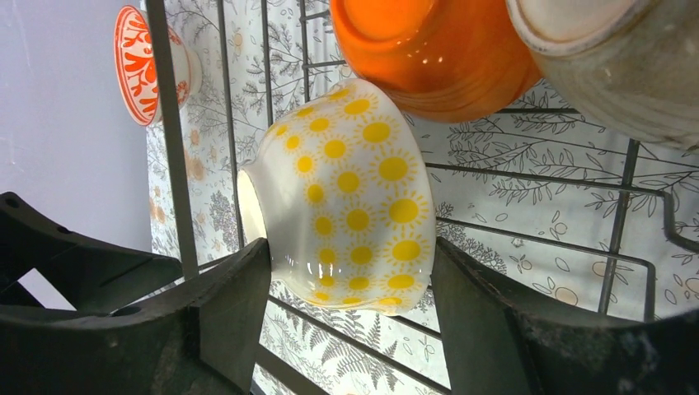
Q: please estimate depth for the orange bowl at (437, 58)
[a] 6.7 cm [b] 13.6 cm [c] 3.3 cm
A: [b]
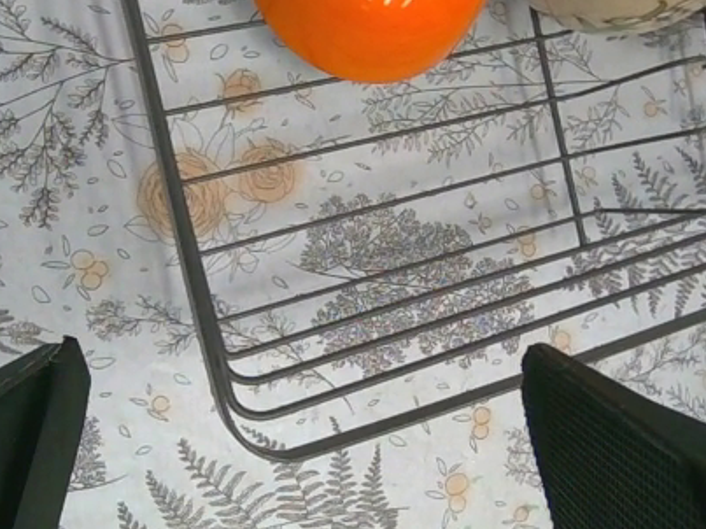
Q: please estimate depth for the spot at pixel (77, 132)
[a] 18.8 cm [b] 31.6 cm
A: [b]
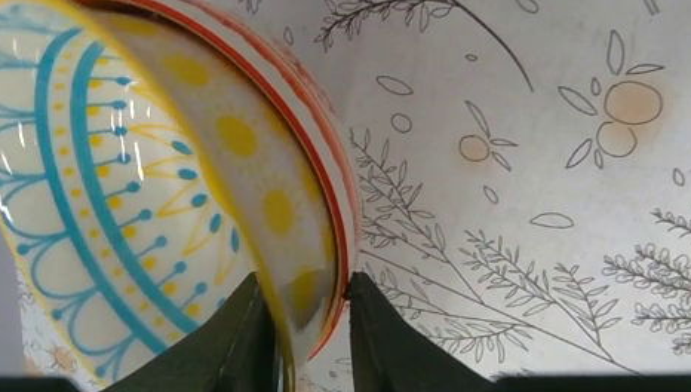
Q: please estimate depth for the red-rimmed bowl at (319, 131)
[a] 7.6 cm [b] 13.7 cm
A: [b]
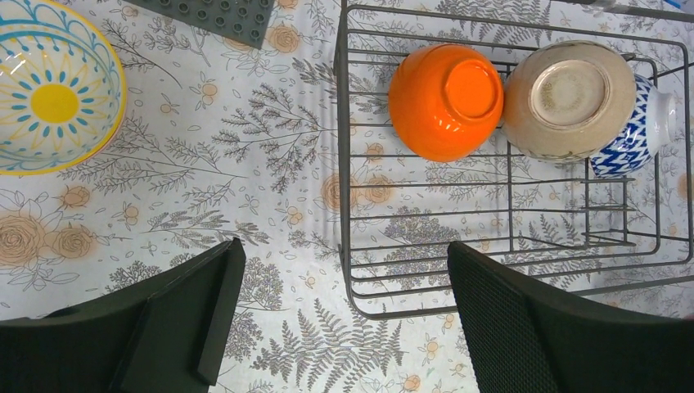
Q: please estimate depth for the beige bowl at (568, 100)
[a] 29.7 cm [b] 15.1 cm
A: [a]
